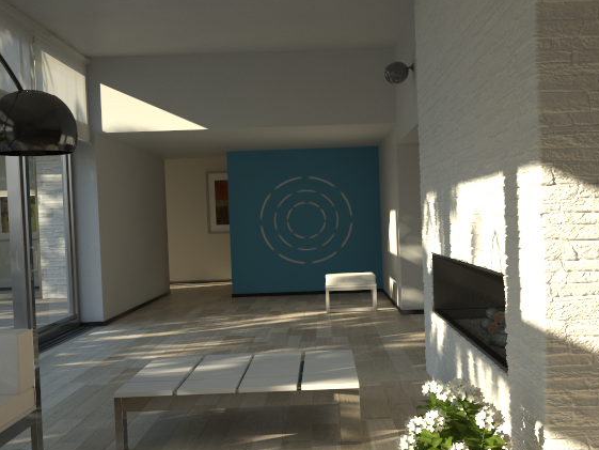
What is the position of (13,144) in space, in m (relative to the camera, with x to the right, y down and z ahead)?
(-0.87, -0.24, 2.92)

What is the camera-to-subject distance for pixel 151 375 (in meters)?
5.21

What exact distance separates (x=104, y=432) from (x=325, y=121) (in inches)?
245

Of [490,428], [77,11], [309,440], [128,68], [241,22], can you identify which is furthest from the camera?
[128,68]

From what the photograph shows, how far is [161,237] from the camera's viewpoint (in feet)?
49.4

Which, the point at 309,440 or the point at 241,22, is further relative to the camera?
the point at 241,22

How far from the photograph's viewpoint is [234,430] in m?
5.14

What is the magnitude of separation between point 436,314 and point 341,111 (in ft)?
16.4

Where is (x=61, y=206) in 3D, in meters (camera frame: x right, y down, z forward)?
(-2.60, -0.20, 10.51)

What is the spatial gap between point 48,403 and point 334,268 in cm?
840

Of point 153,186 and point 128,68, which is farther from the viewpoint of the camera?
point 153,186

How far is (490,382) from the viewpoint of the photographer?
415 cm

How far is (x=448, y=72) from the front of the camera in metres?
5.16

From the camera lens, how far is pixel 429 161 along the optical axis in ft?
20.3

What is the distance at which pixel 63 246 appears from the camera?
10.5 meters

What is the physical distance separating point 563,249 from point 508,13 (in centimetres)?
96

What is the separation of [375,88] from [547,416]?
8011 mm

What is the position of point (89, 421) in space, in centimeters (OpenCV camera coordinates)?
(-122, 115, 554)

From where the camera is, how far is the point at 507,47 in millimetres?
3565

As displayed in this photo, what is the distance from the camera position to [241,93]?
10856mm

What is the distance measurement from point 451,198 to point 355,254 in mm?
9065

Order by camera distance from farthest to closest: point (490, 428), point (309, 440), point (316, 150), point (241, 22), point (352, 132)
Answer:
point (316, 150), point (352, 132), point (241, 22), point (309, 440), point (490, 428)

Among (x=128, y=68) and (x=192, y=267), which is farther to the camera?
(x=192, y=267)
